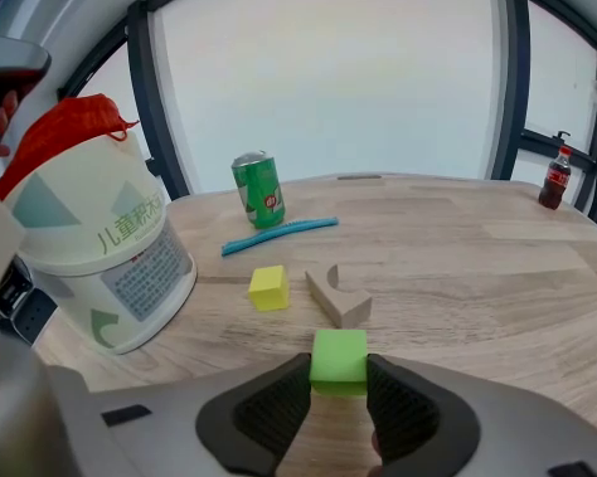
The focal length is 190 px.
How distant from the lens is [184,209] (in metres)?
0.562

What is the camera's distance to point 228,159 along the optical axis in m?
0.929

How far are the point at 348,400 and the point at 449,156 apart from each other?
1.015 meters

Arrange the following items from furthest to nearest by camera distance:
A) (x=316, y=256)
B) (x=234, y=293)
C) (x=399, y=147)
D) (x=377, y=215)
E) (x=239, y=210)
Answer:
(x=399, y=147) → (x=239, y=210) → (x=377, y=215) → (x=316, y=256) → (x=234, y=293)

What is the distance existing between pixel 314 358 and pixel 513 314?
18.9cm

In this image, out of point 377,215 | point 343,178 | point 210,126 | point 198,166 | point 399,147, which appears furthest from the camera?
point 198,166

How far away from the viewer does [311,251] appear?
249mm

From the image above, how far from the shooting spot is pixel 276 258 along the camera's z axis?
9.83 inches

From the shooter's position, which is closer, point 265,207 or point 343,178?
point 265,207

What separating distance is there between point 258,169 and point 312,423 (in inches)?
11.45

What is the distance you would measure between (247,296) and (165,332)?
0.336 feet

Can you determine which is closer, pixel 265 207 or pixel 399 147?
pixel 265 207

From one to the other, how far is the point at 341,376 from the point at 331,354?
1.5 cm

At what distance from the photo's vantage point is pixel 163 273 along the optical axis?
19.1 cm

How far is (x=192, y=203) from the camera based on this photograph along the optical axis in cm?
60.0

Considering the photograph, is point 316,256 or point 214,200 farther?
point 214,200

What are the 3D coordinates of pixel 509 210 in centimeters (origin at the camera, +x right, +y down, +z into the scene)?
(41.4, -7.3, 24.1)

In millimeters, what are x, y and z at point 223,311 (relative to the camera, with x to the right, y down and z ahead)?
(-81, 74, 191)

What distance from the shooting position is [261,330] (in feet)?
0.530

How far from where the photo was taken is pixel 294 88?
0.703 metres

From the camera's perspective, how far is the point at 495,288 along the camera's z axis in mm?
127

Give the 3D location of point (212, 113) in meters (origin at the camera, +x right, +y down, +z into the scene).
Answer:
(-0.421, -0.585, 0.822)

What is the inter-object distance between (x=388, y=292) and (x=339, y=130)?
792 mm
